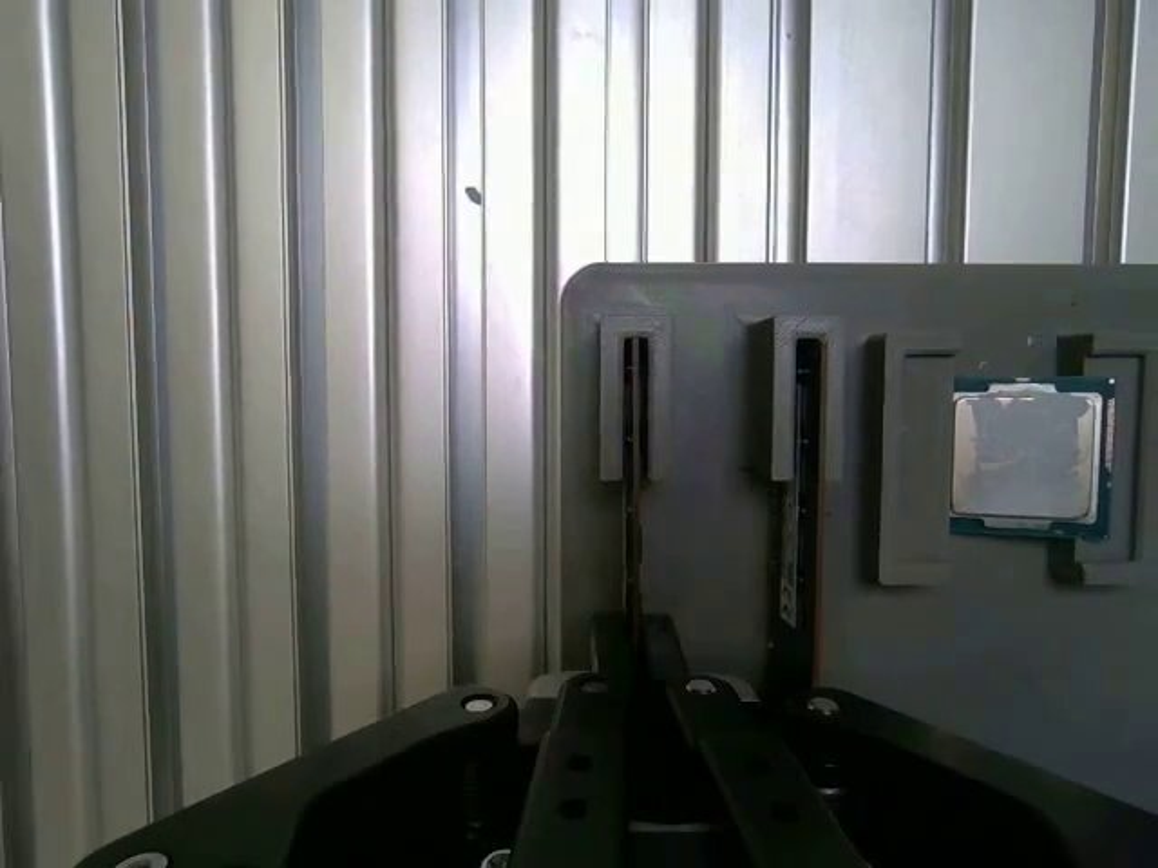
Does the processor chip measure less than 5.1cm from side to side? yep
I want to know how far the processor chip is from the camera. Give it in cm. 16cm
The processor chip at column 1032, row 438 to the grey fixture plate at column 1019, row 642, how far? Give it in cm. 5cm
